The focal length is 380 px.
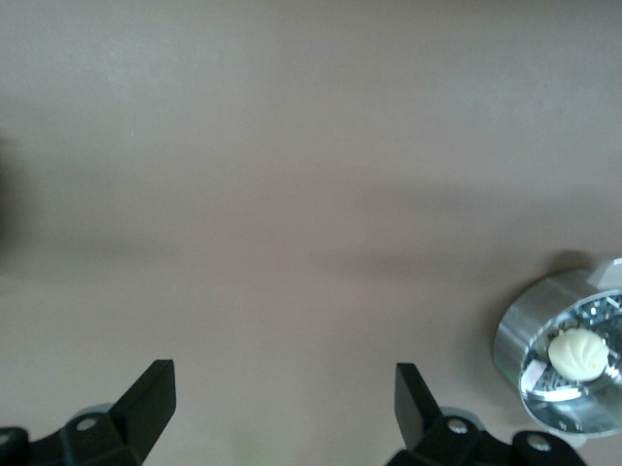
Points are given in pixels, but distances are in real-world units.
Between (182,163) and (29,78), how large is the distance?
8.16 inches

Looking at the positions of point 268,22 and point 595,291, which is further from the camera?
point 595,291

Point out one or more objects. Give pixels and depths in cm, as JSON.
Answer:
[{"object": "white bun", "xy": [579, 352], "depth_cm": 54.9}, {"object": "steel steamer pot", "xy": [522, 335], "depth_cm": 52.3}]

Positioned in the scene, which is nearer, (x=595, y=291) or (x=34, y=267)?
(x=595, y=291)

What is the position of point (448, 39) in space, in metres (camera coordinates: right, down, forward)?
(0.168, -0.243, 0.464)

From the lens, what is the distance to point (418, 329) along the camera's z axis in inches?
23.01

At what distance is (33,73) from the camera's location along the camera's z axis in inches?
18.17

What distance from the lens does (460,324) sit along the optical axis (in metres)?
0.584

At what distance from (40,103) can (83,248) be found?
19.6 cm

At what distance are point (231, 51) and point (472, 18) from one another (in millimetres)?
299

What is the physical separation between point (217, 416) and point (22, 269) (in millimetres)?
373

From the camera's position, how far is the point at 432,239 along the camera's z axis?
21.30 inches

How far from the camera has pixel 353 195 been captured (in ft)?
1.701

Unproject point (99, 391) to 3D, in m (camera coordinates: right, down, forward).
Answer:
(-0.346, 0.255, 0.603)

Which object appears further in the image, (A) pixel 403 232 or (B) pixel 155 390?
(A) pixel 403 232

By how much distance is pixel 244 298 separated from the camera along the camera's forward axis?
560mm

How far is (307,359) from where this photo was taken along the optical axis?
595 mm

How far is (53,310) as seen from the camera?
55.7cm
